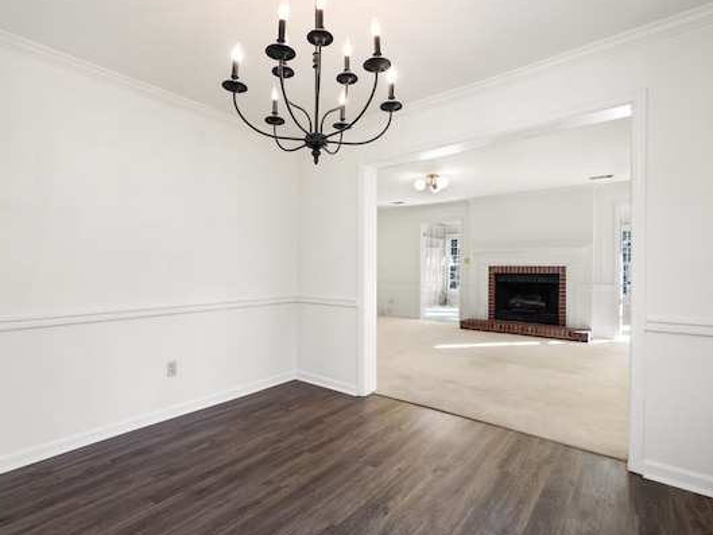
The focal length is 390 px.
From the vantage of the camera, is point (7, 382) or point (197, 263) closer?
point (7, 382)

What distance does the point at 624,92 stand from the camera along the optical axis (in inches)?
98.1

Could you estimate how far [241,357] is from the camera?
3668 millimetres

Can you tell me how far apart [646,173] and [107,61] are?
11.8ft

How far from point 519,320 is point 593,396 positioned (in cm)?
399

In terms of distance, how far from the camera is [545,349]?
5.86m

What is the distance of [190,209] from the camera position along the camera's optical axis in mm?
3260

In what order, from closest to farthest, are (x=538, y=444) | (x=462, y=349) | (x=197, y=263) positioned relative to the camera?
(x=538, y=444), (x=197, y=263), (x=462, y=349)

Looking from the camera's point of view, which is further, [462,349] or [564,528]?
[462,349]

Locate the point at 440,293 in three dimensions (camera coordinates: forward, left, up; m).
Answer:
(12.09, -2.55, -0.79)

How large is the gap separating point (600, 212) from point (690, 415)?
543 cm

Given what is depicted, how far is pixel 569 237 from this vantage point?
7040 mm

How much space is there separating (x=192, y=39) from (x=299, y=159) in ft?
6.32

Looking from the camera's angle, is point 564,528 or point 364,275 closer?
point 564,528

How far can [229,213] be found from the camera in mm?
3580

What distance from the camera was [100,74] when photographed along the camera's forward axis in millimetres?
2670

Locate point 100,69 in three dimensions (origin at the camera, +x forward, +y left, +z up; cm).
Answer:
(265, 184, 142)

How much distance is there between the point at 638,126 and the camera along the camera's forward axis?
2442mm

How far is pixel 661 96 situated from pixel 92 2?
10.8 ft

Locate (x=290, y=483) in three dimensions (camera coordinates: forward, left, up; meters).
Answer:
(2.23, 0.39, -1.26)

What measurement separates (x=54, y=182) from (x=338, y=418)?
2.70m

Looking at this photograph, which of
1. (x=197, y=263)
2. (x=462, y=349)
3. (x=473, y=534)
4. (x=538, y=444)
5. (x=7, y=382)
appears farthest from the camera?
(x=462, y=349)

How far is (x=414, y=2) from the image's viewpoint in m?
2.07
